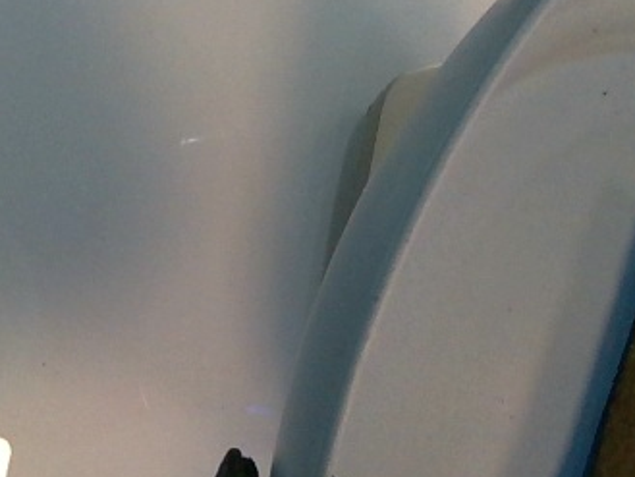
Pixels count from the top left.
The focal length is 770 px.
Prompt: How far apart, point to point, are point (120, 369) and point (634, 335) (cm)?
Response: roughly 24.7 cm

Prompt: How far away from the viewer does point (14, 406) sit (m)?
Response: 0.310 m or so.

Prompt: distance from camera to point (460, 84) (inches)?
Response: Somewhere near 3.5 in.

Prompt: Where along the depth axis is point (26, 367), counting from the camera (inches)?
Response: It's about 12.4 in away.

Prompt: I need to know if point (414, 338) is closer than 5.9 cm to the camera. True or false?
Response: false

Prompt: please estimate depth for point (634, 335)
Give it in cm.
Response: Its depth is about 15.5 cm.

